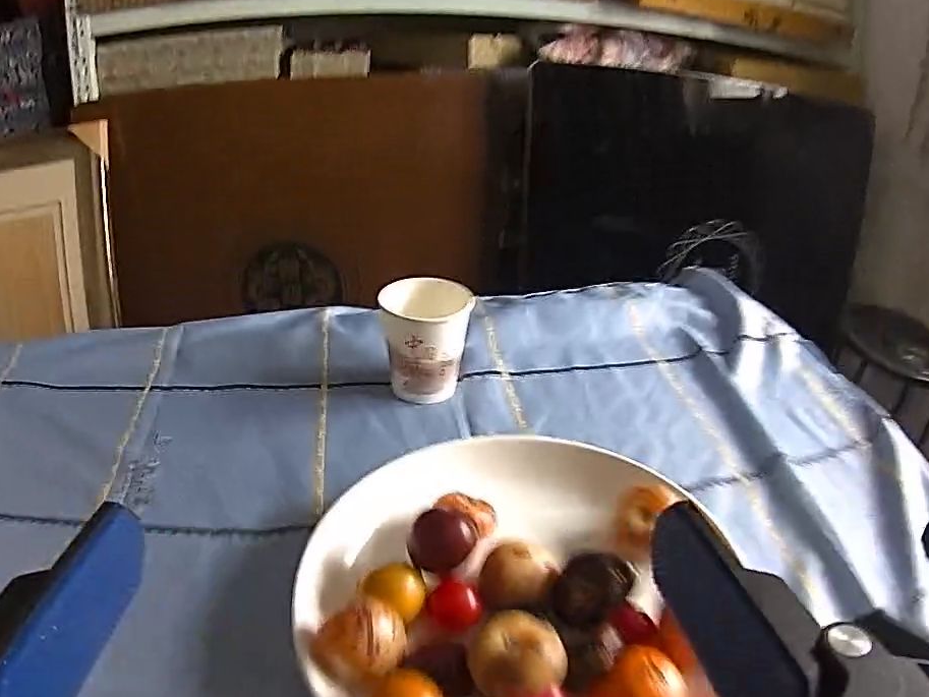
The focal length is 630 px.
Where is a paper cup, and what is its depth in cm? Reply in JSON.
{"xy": [424, 310], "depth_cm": 51.1}
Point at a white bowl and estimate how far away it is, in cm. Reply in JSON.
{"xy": [555, 494], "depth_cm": 39.9}
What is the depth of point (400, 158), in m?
1.240
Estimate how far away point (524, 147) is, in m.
1.192
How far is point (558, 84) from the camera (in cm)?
112.2
